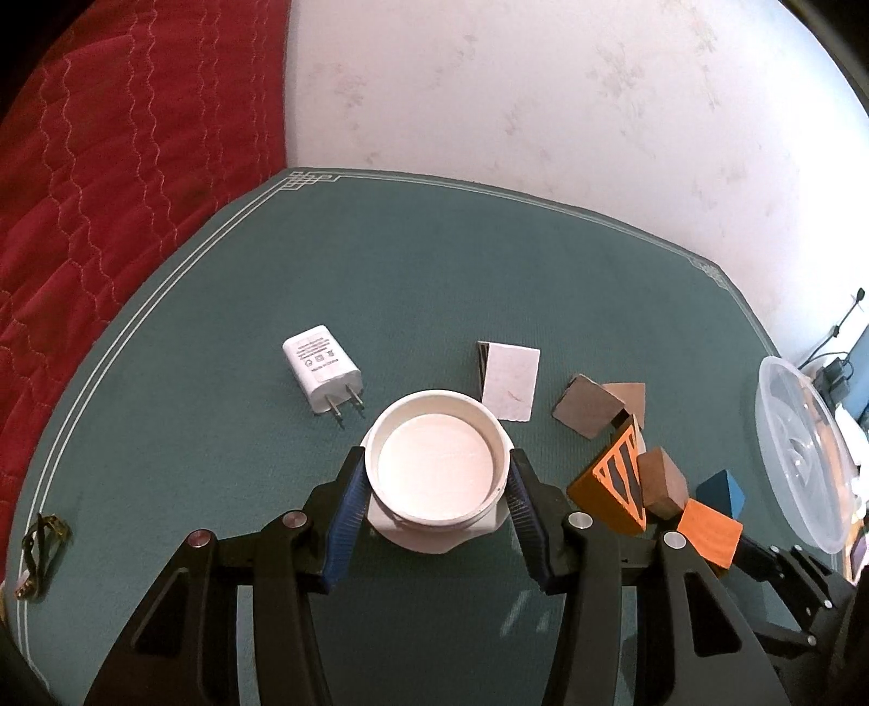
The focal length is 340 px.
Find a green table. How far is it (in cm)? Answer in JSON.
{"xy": [435, 261], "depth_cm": 27.8}
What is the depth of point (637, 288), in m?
0.30
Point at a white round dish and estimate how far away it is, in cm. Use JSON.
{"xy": [438, 470], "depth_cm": 11.2}
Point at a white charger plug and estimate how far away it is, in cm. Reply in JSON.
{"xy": [325, 368], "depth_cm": 16.4}
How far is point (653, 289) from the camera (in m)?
0.31
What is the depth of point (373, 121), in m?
0.41
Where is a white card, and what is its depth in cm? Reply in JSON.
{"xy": [511, 380], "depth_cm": 18.0}
